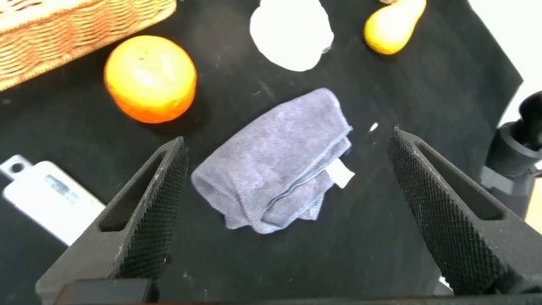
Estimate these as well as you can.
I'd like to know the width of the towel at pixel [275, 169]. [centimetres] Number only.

11.9

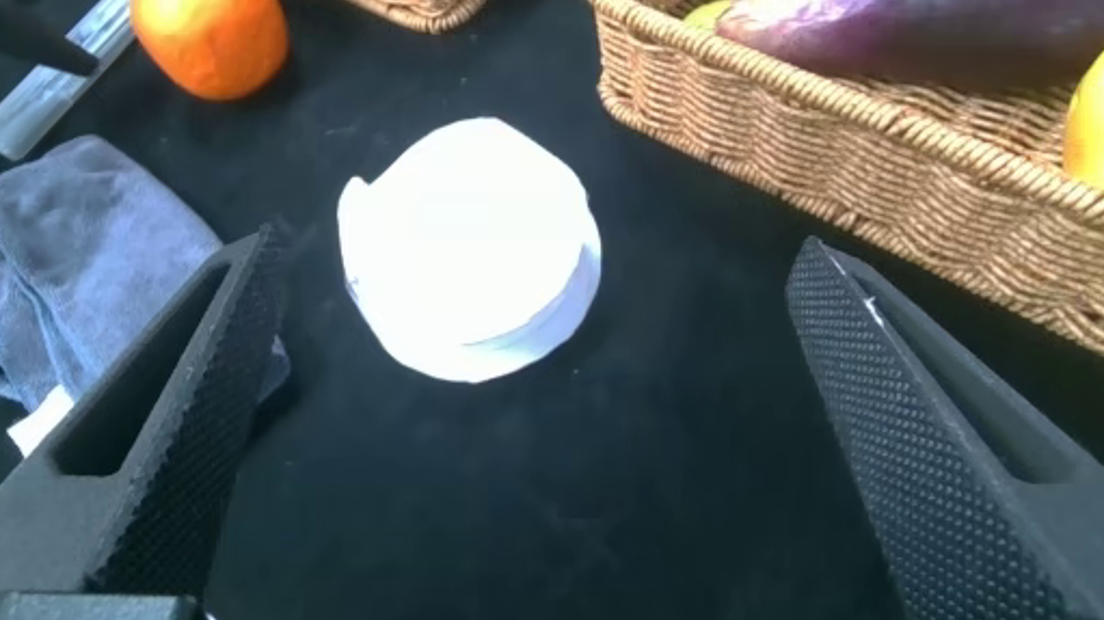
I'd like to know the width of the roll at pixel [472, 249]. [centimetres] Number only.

10.0

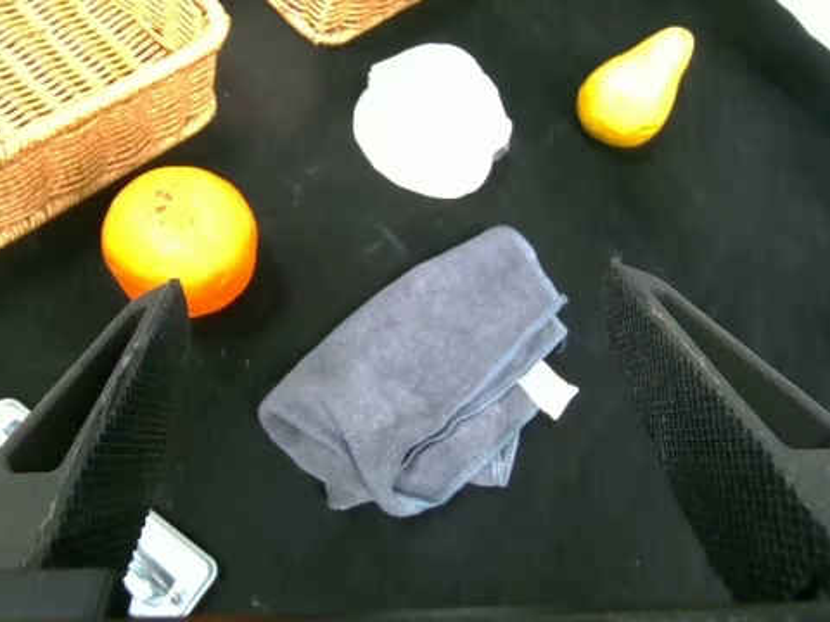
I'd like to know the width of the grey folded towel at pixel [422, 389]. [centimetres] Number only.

11.9

